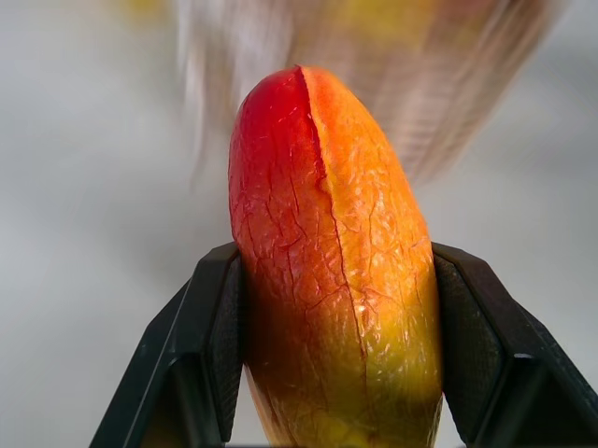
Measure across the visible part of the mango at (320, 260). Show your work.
Physical size ≈ 4.0 cm
Edges: (245, 268), (431, 249)
Apparent size = √((431 - 245)² + (268 - 249)²) = 187 px
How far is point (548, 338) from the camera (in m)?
0.062
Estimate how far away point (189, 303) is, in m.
0.067
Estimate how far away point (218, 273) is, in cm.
7.4
